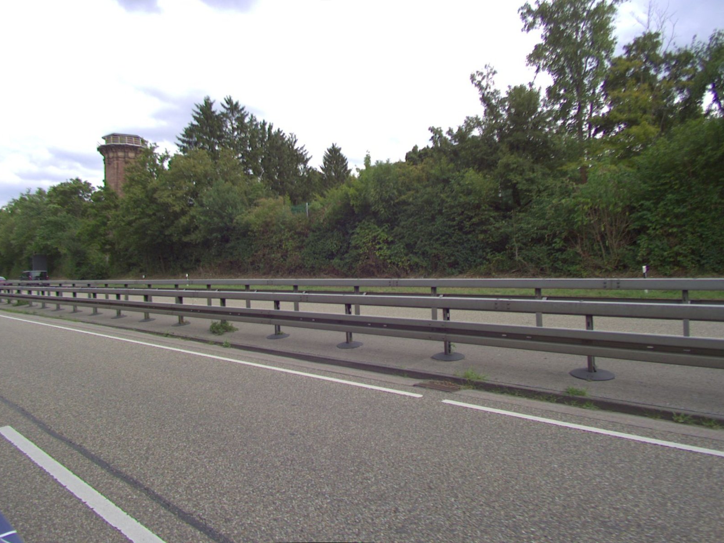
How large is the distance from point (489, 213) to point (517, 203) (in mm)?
3967

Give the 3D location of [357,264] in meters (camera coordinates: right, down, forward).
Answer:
(-0.34, -0.44, 29.47)

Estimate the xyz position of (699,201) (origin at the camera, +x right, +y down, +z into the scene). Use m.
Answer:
(13.30, -2.70, 18.92)

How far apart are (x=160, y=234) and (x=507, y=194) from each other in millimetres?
32534

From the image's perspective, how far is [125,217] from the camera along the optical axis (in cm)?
4346

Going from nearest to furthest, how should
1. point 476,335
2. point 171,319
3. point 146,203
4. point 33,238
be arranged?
point 476,335 < point 171,319 < point 146,203 < point 33,238

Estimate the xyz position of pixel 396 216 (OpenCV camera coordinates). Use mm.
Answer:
(2112, -3282, 28266)

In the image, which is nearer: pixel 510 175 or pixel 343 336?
pixel 343 336

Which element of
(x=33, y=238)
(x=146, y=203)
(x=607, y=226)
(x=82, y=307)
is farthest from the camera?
(x=33, y=238)

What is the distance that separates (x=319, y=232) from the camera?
3251cm

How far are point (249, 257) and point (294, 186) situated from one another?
2382cm

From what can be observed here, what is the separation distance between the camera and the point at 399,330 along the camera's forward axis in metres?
7.33

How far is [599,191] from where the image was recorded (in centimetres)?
2120

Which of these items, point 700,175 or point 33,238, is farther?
point 33,238

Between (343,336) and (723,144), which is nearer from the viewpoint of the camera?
(343,336)

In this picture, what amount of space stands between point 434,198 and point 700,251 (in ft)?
40.6

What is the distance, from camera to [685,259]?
759 inches

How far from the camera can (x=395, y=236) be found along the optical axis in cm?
2904

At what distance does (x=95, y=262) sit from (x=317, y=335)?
6886 centimetres

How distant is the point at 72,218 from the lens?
7192cm

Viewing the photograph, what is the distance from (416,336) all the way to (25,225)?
289 feet

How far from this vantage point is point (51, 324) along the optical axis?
544 inches

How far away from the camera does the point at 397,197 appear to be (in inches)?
1133
